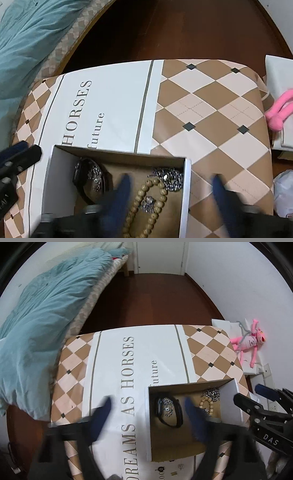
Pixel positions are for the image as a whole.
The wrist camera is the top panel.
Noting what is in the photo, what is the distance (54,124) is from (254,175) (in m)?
0.37

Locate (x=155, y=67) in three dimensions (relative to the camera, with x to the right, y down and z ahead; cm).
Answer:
(1.5, -9.8, 30.0)

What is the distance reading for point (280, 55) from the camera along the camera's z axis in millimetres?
767

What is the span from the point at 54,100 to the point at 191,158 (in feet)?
1.04

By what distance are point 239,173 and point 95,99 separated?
272 millimetres

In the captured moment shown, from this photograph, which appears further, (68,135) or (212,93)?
(68,135)

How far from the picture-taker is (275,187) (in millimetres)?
437

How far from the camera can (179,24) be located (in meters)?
1.04

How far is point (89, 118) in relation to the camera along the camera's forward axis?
28.4cm

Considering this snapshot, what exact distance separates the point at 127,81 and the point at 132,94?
3.4 cm

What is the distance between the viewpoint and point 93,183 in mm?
228

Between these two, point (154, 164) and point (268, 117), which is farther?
point (268, 117)

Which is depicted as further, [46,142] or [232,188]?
[46,142]

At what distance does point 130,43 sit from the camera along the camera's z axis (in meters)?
1.05

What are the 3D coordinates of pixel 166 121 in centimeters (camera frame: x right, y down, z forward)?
(2.9, 0.4, 24.6)

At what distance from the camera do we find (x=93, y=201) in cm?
21.6

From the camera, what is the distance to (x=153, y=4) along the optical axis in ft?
4.23

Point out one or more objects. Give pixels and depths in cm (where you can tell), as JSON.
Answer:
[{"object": "black watch band", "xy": [78, 180]}, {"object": "wooden bead bracelet", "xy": [145, 209]}, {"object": "brown-and-cream checked cloth", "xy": [212, 119], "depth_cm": 23.0}, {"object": "white-walled cardboard box", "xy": [184, 209], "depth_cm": 12.7}]
